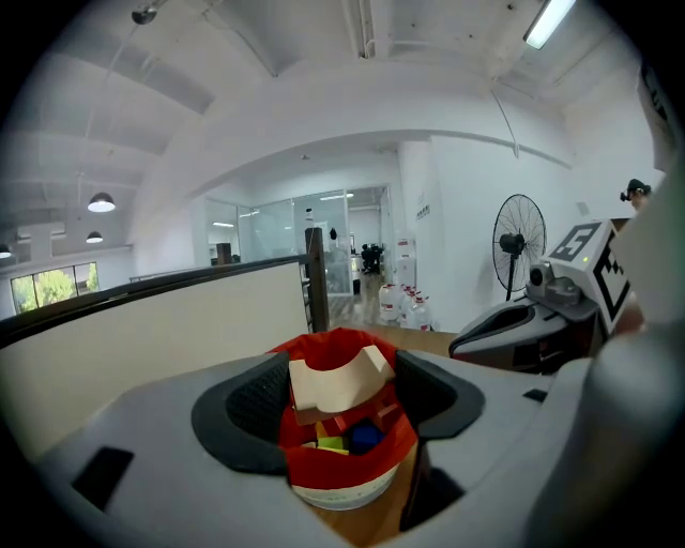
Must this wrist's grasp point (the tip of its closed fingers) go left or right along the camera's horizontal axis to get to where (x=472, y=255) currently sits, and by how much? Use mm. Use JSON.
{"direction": "right", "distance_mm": 1195}

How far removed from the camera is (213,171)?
5.310 feet

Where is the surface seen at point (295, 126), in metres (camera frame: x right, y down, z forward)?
(-0.502, -1.565, 1.333)

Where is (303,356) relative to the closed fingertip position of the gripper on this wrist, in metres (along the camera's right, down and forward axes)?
(-0.064, 0.065, 0.101)

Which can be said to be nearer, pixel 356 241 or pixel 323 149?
pixel 323 149

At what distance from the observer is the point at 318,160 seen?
309.6 cm

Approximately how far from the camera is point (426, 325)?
1571 mm

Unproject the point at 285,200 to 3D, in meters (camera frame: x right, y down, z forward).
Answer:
(-1.365, -1.722, 3.507)

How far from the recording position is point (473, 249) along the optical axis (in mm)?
1256

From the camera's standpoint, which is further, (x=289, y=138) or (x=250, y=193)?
(x=250, y=193)

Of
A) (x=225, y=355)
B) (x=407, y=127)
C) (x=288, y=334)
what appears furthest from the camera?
(x=407, y=127)

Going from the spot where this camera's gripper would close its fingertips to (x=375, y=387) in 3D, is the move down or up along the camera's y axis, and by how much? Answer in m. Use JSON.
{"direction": "down", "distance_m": 0.028}

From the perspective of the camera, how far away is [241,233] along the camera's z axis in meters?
3.527

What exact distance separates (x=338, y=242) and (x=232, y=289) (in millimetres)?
3128

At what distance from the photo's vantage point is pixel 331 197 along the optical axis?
3.373m

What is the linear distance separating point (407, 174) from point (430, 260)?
1.641 meters

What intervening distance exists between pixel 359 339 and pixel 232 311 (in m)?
0.489

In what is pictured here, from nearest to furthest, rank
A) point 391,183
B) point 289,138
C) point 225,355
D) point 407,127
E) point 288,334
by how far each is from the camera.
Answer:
1. point 225,355
2. point 288,334
3. point 407,127
4. point 289,138
5. point 391,183

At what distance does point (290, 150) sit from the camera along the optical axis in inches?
56.68

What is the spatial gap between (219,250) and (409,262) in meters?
2.784

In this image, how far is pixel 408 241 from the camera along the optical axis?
2441 millimetres

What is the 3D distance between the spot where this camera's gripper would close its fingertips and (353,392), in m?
0.034

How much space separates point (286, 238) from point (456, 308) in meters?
3.568

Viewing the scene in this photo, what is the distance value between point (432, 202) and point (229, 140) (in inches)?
103.14

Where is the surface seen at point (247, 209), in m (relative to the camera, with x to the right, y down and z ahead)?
(-2.470, -1.670, 3.678)

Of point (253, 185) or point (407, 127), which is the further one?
point (253, 185)

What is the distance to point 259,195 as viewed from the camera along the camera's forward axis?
350.4 centimetres
